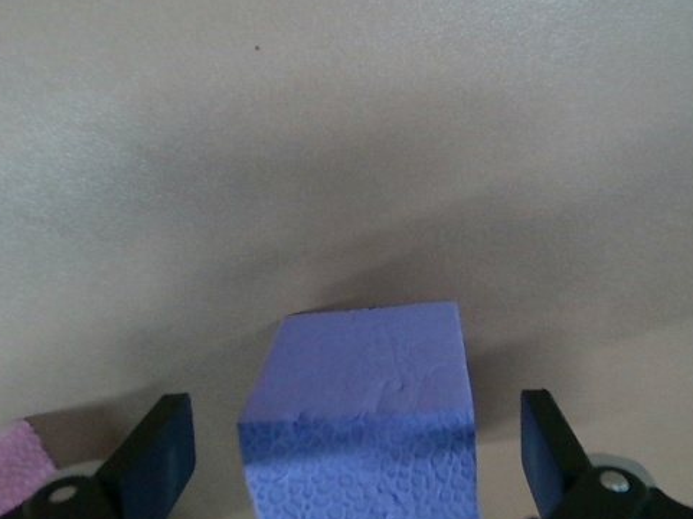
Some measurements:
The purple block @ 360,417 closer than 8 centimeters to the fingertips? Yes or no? yes
